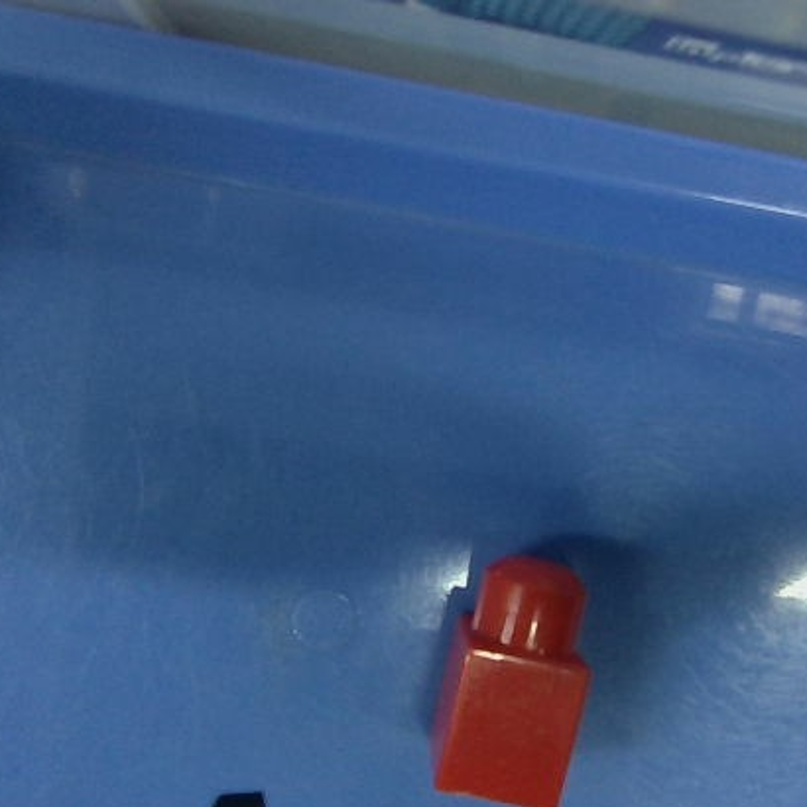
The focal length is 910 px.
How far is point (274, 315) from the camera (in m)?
0.226
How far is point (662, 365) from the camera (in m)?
0.237
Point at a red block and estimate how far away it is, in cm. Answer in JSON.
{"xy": [516, 680], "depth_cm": 21.5}
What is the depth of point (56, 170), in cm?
21.7
